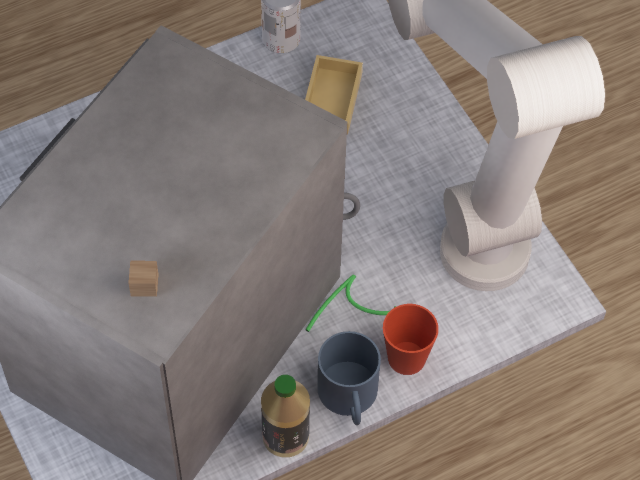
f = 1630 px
Q: Grasp planning: width of the mug at (348, 374)?
A: 0.1 metres.
Q: Range to the tray at (335, 86)?
A: 2.8 metres.
Q: I want to know how far the mug at (348, 374) is from the camera.
A: 2.5 metres.
Q: please estimate depth for the bottle at (285, 417)
A: 2.3 metres.
Q: Is the block at (143, 278)'s width bigger than 0.02 metres? (Y/N)
A: Y.
